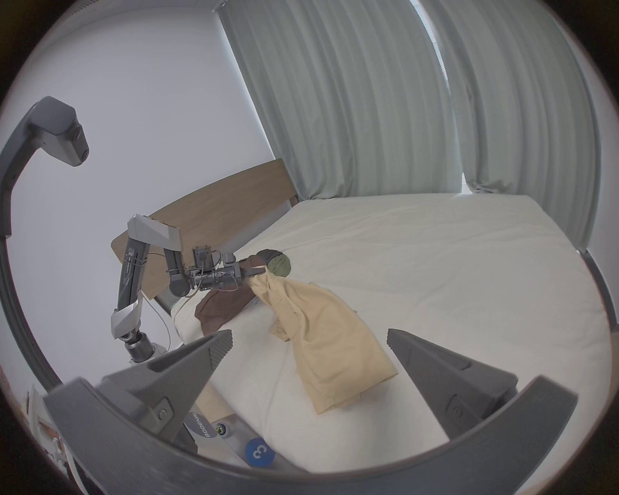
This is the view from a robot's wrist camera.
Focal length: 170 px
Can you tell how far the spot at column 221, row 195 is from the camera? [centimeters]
Maybe 106.6 cm.
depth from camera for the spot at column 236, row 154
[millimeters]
It's about 1220 mm away.
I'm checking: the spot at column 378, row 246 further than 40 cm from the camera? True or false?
true
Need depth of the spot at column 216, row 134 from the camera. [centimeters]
Somewhere near 105.8 cm.
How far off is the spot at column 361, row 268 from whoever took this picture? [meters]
Somewhere near 0.618 m.
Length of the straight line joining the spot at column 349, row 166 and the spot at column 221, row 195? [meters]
They're about 1.008 m apart.
